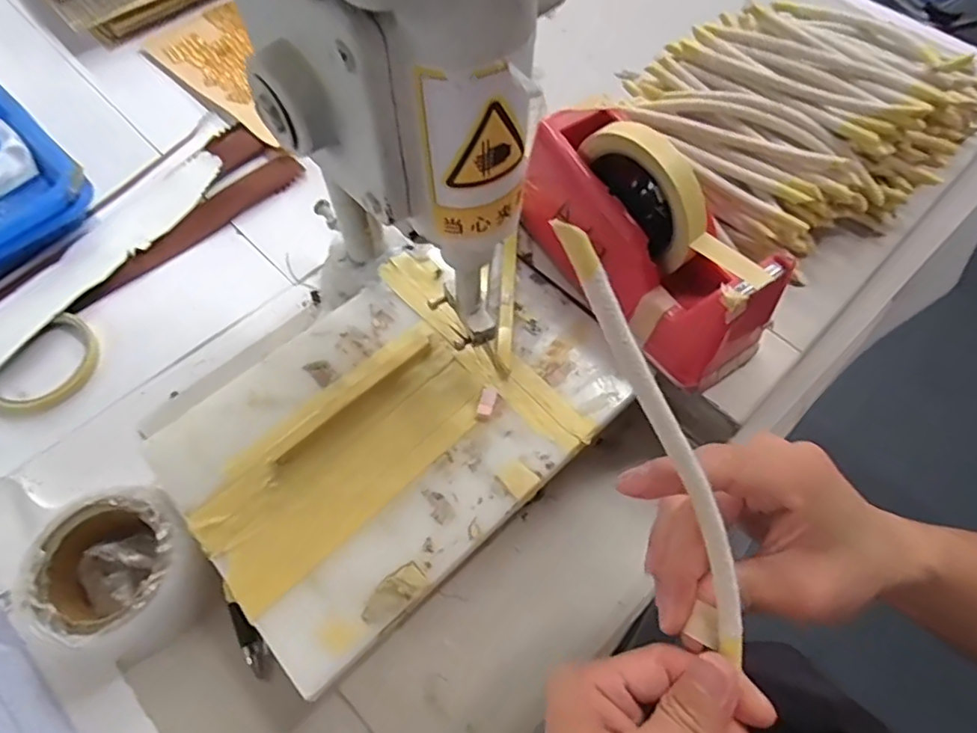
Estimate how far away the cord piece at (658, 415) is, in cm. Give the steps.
Opposite edges: (582, 229), (740, 666)
True size ≈ 17.9 cm
Apparent size = sqrt((740 - 582)^2 + (666 - 229)^2) = 465 px
Focal length ≈ 580 px
Depth = focal length * true size / apparent size = 580 * 17.9 / 465 = 22.3 cm
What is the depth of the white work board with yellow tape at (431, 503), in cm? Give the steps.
Opposite edges: (246, 617), (606, 349)
True size ≈ 31.1 cm
Apparent size = sqrt((606 - 246)^2 + (617 - 349)^2) = 449 px
Depth = focal length * true size / apparent size = 580 * 31.1 / 449 = 40.2 cm
